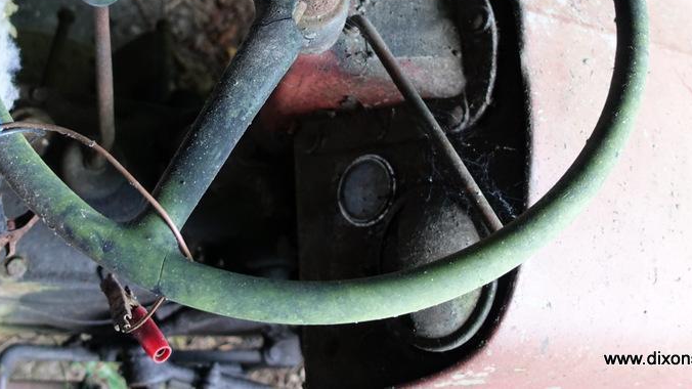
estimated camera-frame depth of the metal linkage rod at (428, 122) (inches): 31.6
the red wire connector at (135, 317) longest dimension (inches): 2.7
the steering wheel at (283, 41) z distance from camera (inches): 28.1
